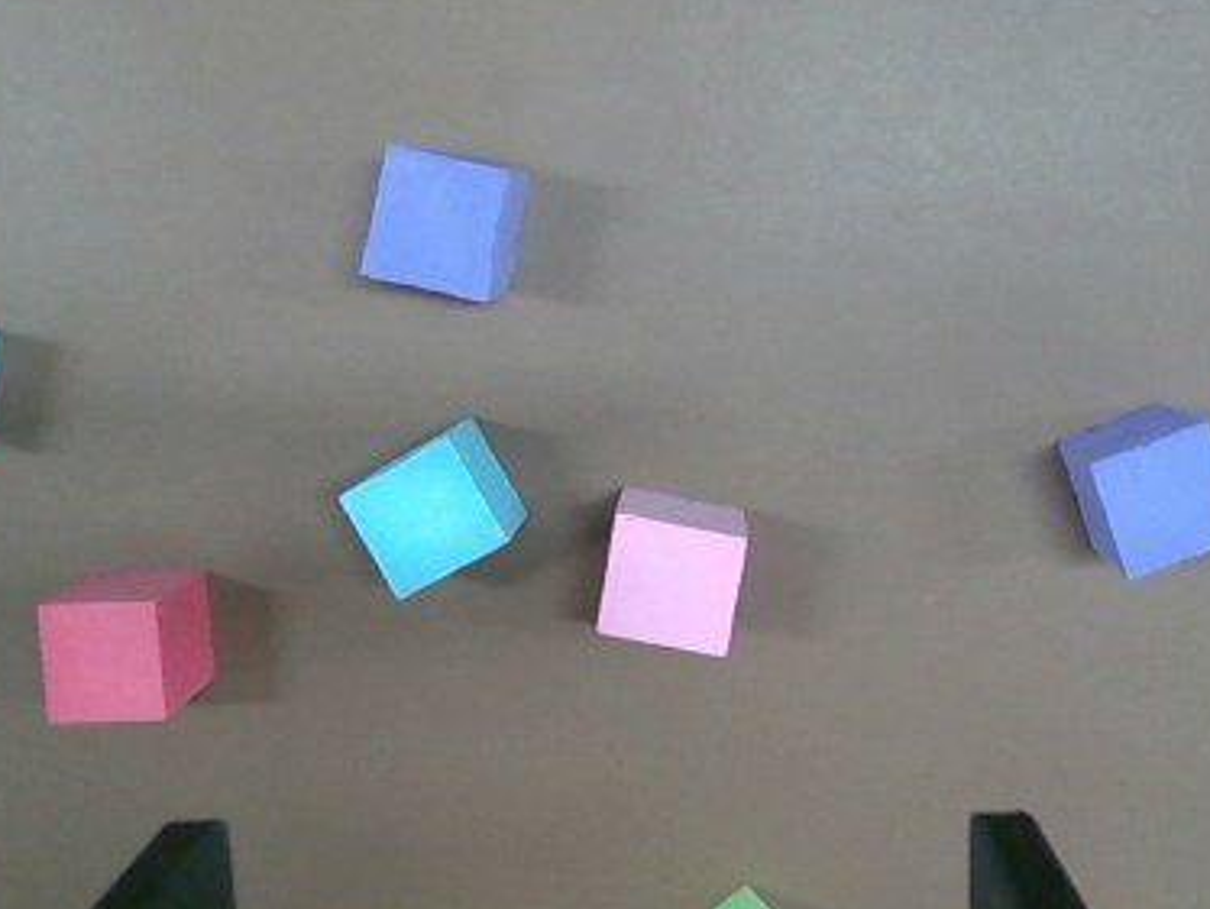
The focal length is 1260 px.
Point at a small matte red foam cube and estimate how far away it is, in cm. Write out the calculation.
Pixel: (131, 632)
Edges: (124, 573), (131, 719)
Size in pixels = sqrt((131 - 124)^2 + (719 - 573)^2) = 146 px
Physical size: about 7.2 cm
Depth = focal length * physical size / size in pixels = 1260 * 7.2 / 146 = 62.1 cm
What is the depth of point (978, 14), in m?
0.61
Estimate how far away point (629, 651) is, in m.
0.65
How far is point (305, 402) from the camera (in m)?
0.64
